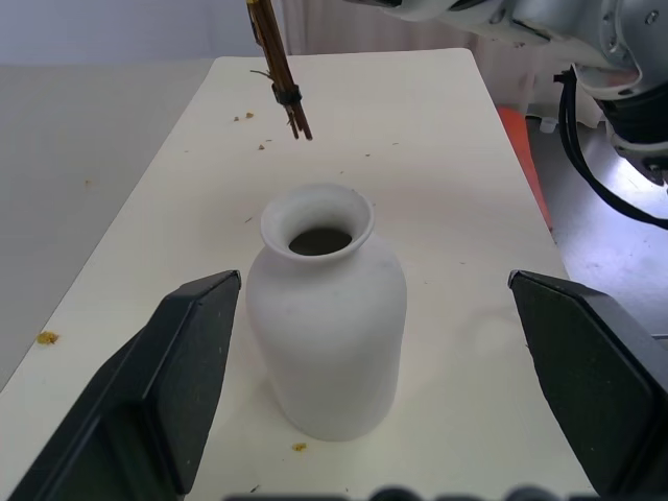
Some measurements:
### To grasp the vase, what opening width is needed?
approximately 7.0 cm

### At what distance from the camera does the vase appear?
approximately 16.6 cm

